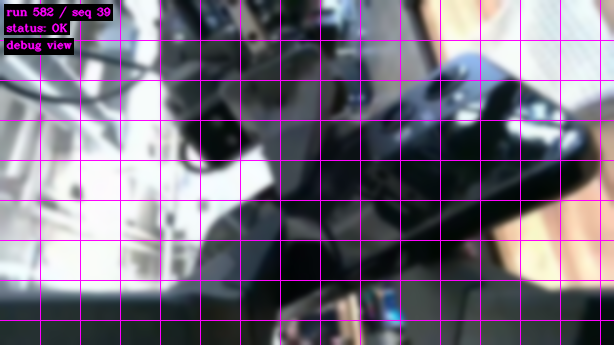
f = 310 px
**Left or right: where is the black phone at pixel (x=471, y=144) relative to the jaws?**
right

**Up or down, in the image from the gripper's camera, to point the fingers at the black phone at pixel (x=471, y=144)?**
up

